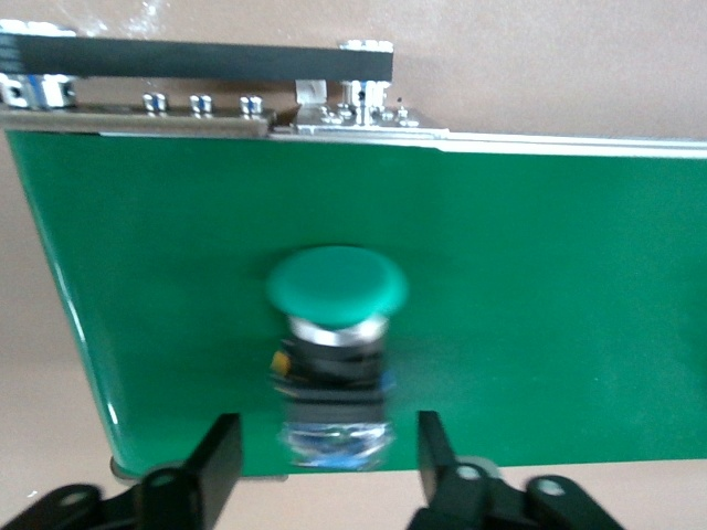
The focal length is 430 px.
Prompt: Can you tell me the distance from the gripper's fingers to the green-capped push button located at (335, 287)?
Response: about 6.1cm

